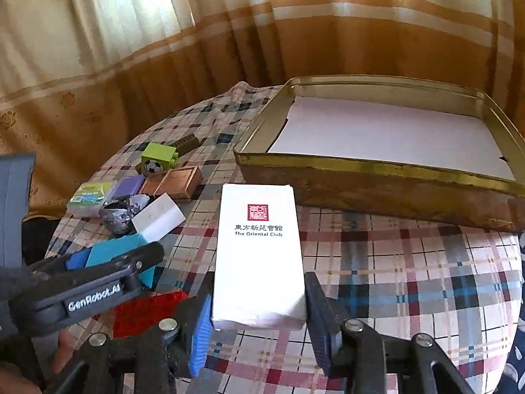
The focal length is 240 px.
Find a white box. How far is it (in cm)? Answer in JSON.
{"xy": [259, 274], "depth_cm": 10.4}
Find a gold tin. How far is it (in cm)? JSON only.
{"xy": [406, 190], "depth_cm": 15.1}
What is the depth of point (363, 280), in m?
0.149
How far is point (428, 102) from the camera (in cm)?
23.9
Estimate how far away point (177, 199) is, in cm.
24.9
